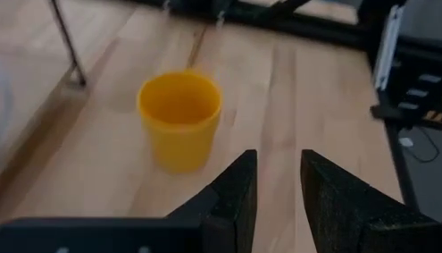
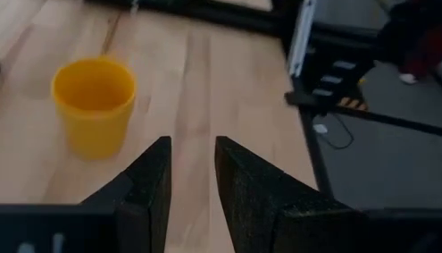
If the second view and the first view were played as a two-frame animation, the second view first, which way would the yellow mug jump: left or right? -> right
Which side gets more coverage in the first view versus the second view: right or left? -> left
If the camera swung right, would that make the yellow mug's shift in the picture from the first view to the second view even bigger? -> yes
